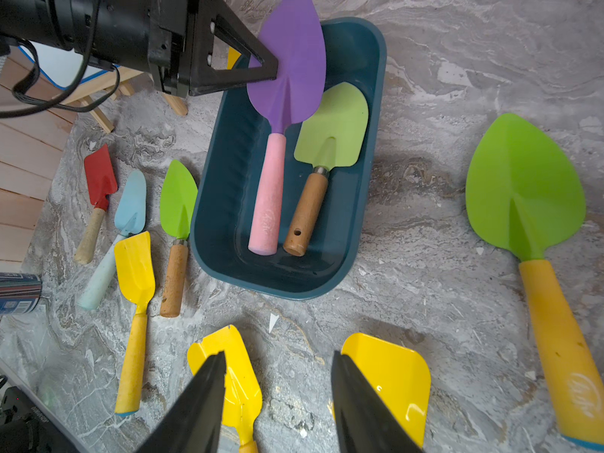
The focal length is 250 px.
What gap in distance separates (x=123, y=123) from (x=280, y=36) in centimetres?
37.5

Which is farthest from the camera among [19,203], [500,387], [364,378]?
[19,203]

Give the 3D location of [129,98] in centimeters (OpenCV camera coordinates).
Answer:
(-32.5, -22.4, 44.6)

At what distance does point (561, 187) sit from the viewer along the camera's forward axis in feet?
0.694

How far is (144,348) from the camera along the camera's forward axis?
306 mm

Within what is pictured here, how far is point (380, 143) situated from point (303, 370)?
0.229 meters

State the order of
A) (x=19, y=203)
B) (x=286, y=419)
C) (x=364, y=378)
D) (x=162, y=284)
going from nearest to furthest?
1. (x=364, y=378)
2. (x=286, y=419)
3. (x=162, y=284)
4. (x=19, y=203)

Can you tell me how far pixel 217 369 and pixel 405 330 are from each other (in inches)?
7.60

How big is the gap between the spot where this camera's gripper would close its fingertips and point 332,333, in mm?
165

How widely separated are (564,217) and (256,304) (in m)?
0.273

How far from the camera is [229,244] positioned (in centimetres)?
28.7

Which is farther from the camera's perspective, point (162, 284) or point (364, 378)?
point (162, 284)

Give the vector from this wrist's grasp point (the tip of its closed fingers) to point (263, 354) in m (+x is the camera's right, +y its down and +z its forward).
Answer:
(-0.034, 0.076, 0.171)

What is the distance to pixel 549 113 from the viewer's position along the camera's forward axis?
0.232m

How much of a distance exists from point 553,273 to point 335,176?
7.25 inches

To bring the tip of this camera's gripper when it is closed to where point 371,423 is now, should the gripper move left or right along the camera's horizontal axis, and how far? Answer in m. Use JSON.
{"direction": "right", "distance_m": 0.025}

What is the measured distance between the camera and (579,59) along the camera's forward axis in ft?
0.766

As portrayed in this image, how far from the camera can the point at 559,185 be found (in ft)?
0.697

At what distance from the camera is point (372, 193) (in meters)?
0.266

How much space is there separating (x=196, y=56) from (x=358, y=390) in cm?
21.0

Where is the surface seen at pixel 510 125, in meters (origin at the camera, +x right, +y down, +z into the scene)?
(0.172, -0.078, 0.225)

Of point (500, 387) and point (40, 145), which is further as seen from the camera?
point (40, 145)

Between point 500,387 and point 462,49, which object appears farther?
point 462,49

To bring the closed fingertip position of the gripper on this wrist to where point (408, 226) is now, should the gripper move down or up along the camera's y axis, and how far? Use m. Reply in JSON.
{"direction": "up", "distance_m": 0.049}

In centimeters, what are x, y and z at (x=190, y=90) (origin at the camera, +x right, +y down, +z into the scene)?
(-8.6, -9.7, 18.6)

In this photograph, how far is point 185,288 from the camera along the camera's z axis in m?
0.315

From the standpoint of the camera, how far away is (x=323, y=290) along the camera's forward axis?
19.4 centimetres
